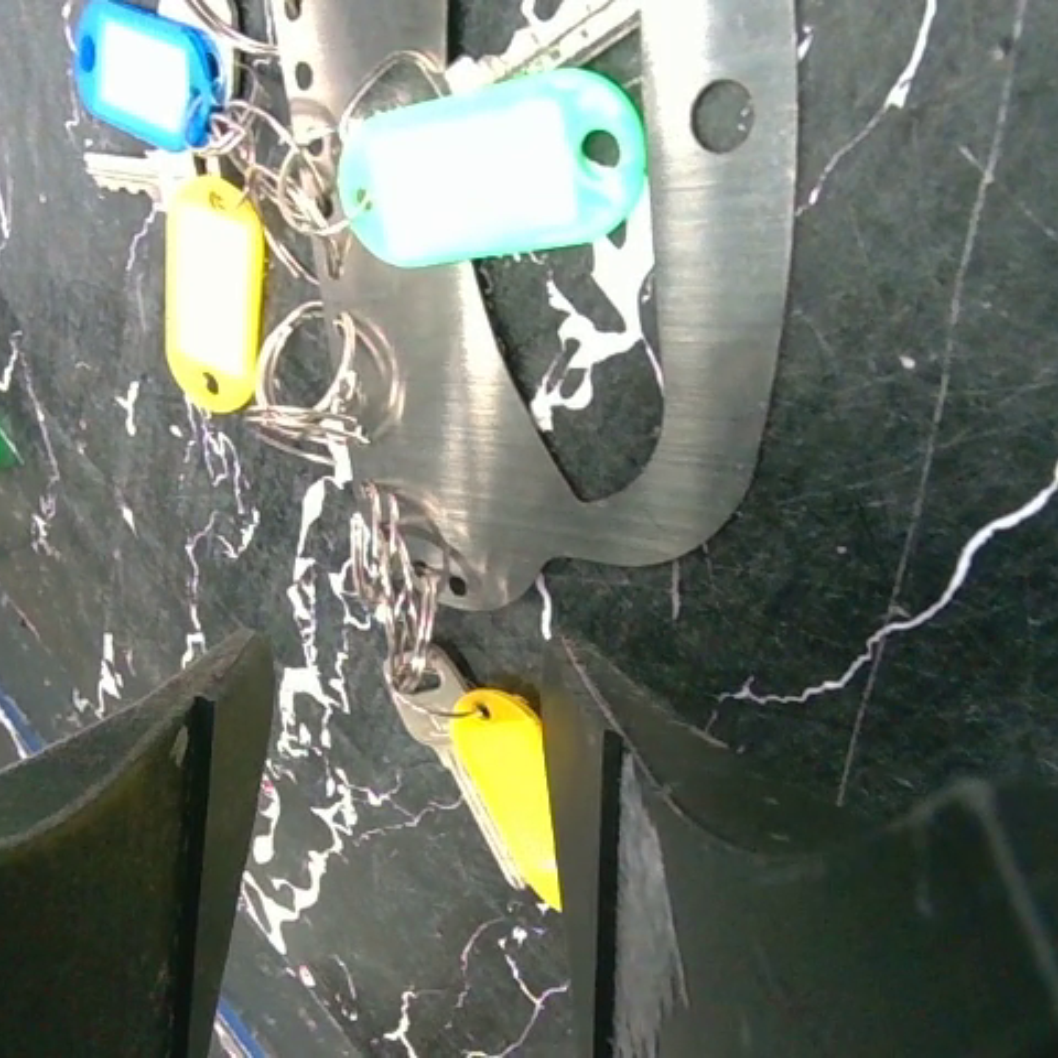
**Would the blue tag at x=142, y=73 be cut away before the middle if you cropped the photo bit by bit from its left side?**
Yes

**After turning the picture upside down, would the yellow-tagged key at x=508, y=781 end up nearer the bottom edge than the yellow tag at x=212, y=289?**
No

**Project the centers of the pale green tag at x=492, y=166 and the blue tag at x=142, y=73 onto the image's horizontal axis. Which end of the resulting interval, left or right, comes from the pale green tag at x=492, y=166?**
Right

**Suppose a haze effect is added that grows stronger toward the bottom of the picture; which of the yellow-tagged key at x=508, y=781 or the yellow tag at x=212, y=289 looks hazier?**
The yellow-tagged key

